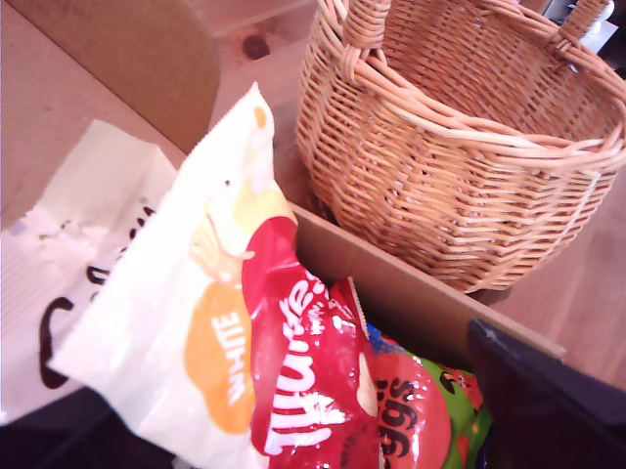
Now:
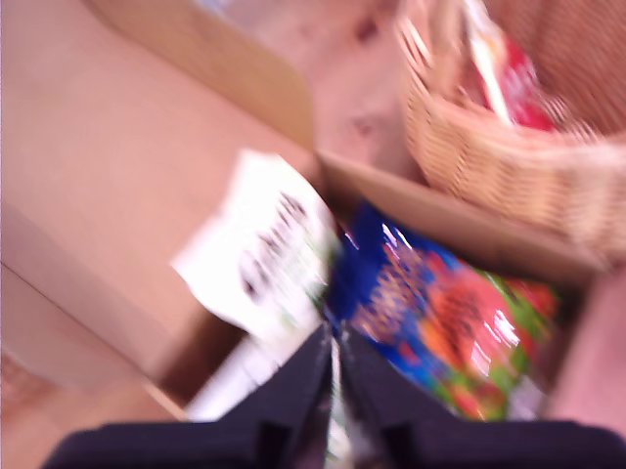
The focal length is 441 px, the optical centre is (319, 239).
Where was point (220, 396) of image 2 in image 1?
out of view
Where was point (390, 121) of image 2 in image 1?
[280, 150]
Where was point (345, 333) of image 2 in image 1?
on the gripper
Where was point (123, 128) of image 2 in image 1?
out of view
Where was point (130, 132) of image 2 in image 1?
out of view
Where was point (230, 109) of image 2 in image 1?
[62, 65]
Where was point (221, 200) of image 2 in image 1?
[19, 205]
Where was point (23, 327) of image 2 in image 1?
out of view
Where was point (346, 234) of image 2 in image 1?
hidden
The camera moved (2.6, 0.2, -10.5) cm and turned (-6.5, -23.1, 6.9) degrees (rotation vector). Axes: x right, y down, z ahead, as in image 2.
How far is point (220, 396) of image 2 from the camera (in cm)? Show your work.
Match in image 1: out of view, so can't triangulate
Depth: about 24.8 cm
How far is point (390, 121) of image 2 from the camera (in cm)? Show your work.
Match in image 1: (280, 150)
Lens distortion: small
Corrected for the turn = (280, 150) rotated by (6.5, 23.1, -6.9) degrees = (449, 85)
Shift in x = 449 - 390 = 59 px
Pixels from centre = 449 - 319 = 130 px
Depth = (focal length * move right - pixels from centre * move ahead) / shift = (441 * 2.6 - 130 * (-10.5)) / 59 = (1146.6 - (-1365)) / 59 = 2511.6 / 59 = 42.6 cm
